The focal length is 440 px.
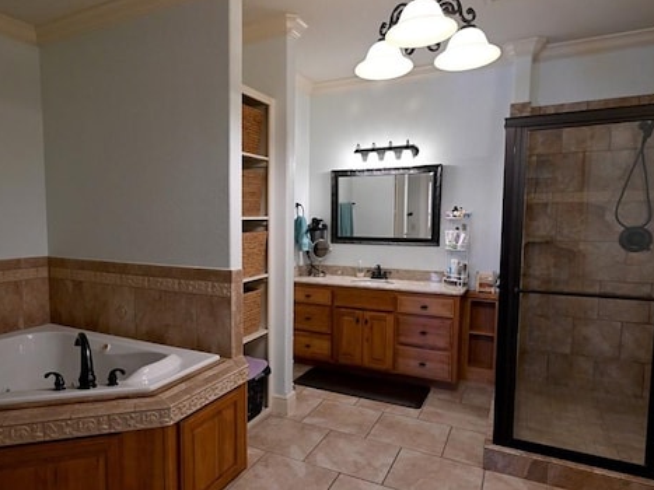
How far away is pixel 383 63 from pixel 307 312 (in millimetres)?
2345

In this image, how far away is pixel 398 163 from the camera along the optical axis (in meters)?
4.07

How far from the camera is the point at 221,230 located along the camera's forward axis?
7.92ft

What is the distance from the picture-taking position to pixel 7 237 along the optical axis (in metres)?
2.75

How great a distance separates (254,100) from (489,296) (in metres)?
2.36

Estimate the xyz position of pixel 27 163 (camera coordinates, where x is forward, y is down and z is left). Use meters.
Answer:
(2.85, -0.57, 2.09)

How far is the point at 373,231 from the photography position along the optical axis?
164 inches

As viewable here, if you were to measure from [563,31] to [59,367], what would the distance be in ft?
13.3

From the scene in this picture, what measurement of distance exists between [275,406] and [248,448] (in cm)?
48

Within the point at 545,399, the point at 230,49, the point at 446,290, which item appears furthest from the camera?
the point at 446,290

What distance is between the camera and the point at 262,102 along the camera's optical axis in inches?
114

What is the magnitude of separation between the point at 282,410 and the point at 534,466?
156cm

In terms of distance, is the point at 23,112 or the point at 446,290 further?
the point at 446,290

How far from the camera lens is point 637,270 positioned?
2.52 metres

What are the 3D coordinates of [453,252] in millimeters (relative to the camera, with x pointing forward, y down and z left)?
(3921, 72, -1078)

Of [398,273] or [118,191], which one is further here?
[398,273]

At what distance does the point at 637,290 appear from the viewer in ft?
8.17

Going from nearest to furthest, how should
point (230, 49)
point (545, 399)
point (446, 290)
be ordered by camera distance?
point (230, 49) < point (545, 399) < point (446, 290)

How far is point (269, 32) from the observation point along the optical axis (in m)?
2.92

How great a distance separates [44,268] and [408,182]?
10.0 ft

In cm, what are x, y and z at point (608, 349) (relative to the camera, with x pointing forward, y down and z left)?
(284, 64, -171)

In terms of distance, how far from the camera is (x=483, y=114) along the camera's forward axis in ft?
12.4

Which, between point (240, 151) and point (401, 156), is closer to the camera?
point (240, 151)
